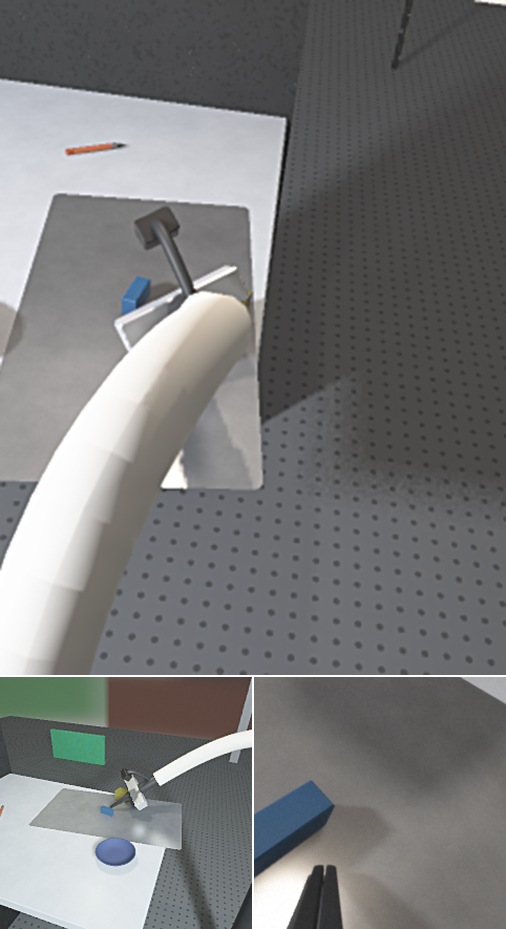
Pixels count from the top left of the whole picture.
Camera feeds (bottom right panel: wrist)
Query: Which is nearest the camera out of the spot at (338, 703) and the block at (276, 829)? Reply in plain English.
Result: Looking at the spot at (338, 703) and the block at (276, 829), the camera sits closer to the block at (276, 829).
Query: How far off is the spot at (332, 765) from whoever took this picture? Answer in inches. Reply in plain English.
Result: The picture puts the spot at (332, 765) at a depth of 7 in.
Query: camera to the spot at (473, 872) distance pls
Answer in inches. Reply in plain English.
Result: In camera coordinates, the spot at (473, 872) has a depth of 7 in.
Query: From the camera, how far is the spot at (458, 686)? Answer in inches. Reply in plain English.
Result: The distance from the camera to the spot at (458, 686) comes out to 11 in.
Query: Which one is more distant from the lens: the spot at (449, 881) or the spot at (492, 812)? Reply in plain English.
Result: Checking the spot at (449, 881) against the spot at (492, 812), the farther from the camera turns out to be the spot at (492, 812).
